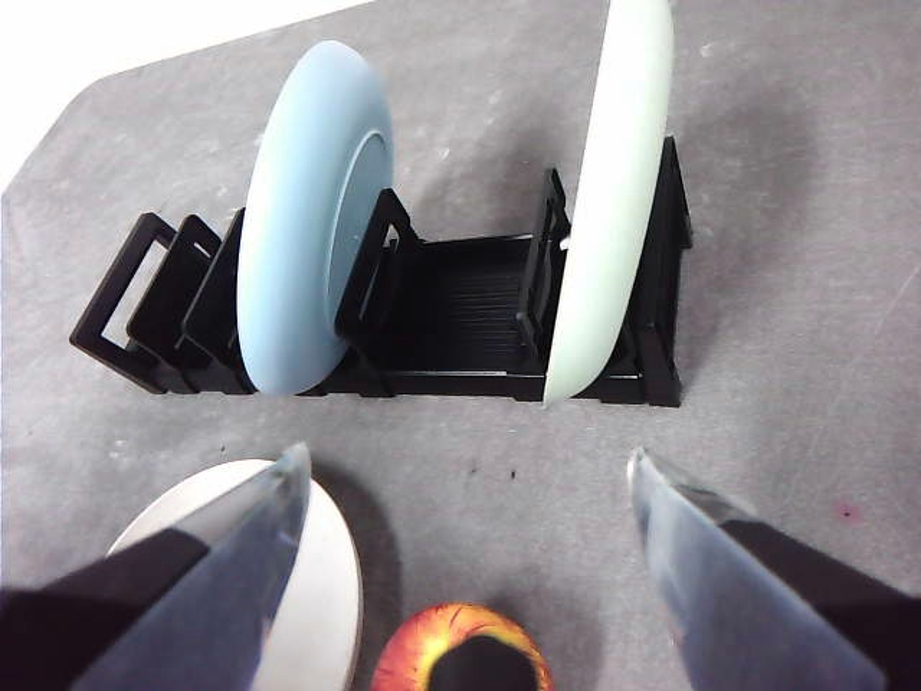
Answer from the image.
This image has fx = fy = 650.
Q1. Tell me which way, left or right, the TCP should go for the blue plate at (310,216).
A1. left

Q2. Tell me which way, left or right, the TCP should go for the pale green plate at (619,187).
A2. right

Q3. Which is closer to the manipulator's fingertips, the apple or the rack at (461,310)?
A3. apple

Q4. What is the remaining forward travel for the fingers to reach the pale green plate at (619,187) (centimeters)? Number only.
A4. 10.9

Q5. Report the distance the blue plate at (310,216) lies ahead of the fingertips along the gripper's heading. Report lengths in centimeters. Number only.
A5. 17.6

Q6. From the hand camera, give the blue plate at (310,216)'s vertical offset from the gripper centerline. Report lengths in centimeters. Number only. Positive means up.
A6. +2.0

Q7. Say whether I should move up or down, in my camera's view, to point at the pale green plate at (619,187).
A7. up

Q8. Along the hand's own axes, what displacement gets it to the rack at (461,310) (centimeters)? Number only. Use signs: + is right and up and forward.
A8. -0.6, -6.2, +29.2

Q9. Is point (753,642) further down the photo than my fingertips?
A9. yes

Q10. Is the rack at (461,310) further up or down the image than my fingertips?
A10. up

